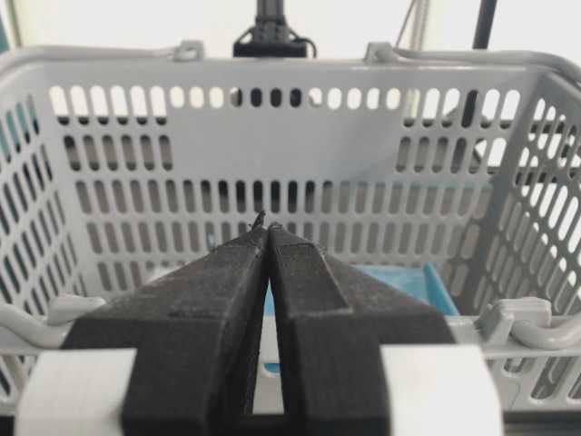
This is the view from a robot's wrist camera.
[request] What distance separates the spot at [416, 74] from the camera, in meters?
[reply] Approximately 0.355 m.
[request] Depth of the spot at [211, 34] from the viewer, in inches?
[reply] It's about 39.2 in away.
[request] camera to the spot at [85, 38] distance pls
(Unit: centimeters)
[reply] The depth is 100.6 cm.
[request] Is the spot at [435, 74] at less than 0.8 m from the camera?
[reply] Yes.
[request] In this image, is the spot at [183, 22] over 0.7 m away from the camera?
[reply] Yes.
